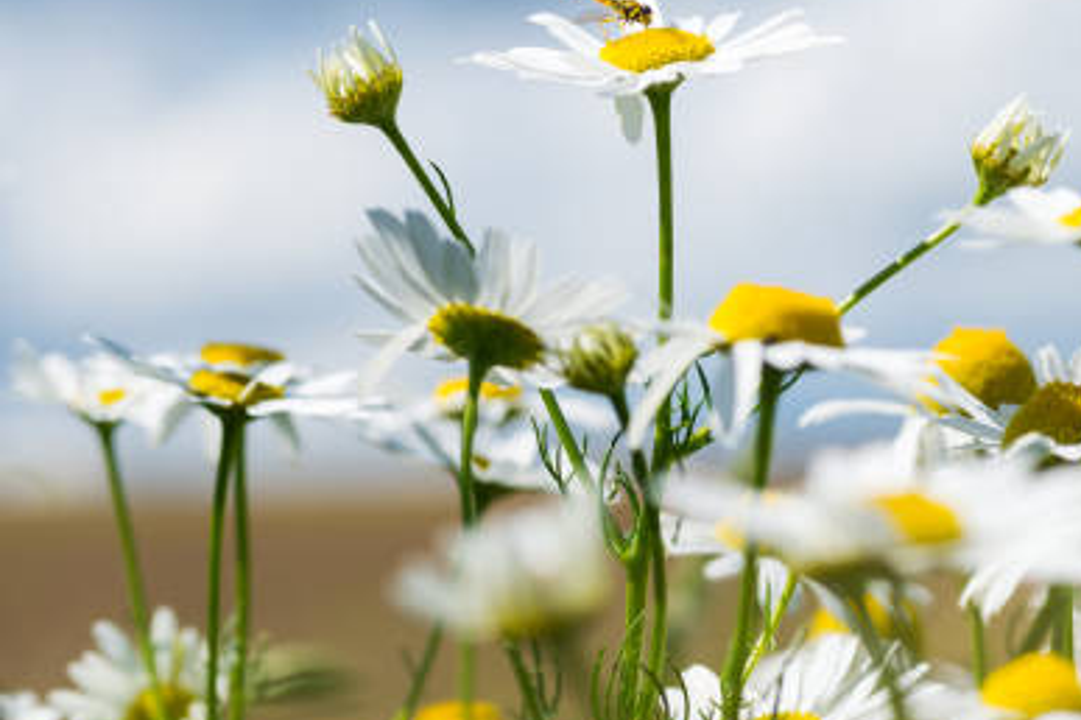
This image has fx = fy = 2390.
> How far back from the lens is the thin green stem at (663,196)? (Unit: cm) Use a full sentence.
The range from the camera to the thin green stem at (663,196) is 26.8 cm.
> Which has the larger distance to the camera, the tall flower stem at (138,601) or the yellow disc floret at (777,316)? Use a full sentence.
Of the tall flower stem at (138,601) and the yellow disc floret at (777,316), the one farther from the camera is the tall flower stem.
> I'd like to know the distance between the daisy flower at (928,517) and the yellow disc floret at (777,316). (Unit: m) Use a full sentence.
The Euclidean distance from the daisy flower at (928,517) to the yellow disc floret at (777,316) measures 0.046 m.
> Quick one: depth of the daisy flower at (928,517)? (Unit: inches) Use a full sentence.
The daisy flower at (928,517) has a depth from the camera of 7.6 in.
